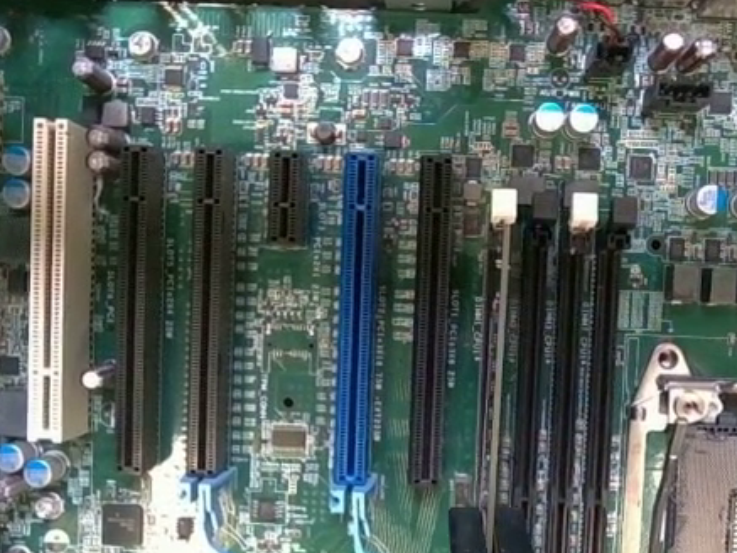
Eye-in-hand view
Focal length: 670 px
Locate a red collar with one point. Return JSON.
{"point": null}

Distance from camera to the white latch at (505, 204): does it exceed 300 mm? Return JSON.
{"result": false}

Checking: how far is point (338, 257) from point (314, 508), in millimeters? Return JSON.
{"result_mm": 72}

